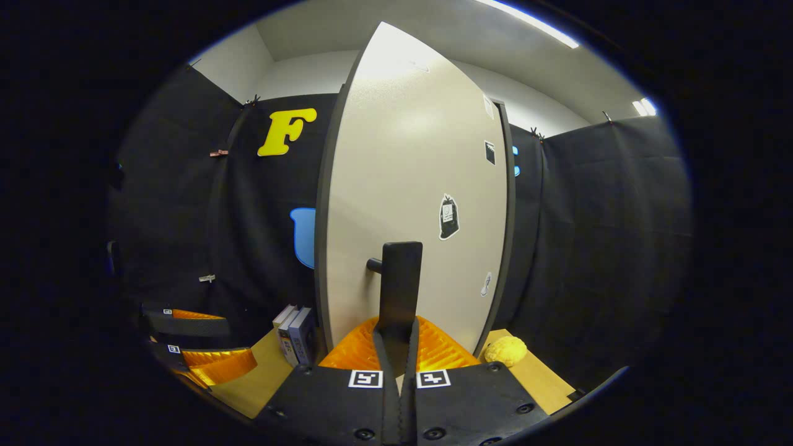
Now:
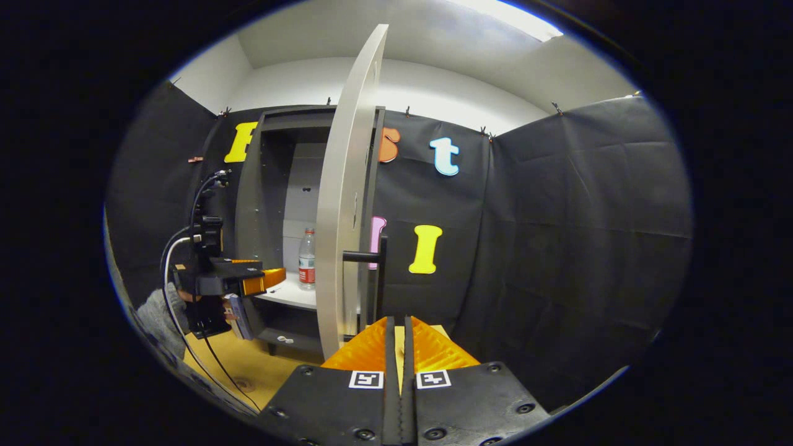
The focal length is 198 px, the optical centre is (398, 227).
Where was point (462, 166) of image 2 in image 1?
[521, 167]
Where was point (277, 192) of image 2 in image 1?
hidden
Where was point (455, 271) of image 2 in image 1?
[514, 271]
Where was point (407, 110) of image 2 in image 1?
hidden
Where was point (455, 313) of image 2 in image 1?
[511, 315]
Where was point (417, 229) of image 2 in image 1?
hidden
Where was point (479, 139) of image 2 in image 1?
[531, 140]
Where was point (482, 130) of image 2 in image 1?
[533, 131]
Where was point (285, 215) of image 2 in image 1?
hidden
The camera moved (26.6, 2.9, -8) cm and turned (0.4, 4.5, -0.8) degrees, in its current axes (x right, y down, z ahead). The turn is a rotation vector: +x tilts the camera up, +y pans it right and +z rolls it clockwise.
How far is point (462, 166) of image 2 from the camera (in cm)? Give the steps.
In image 1: (521, 167)
Lens distortion: too large to triangulate
Depth by eye ≈ 107.4 cm
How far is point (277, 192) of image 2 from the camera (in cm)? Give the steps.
In image 1: hidden, so can't triangulate
Depth by eye ≈ 60.9 cm
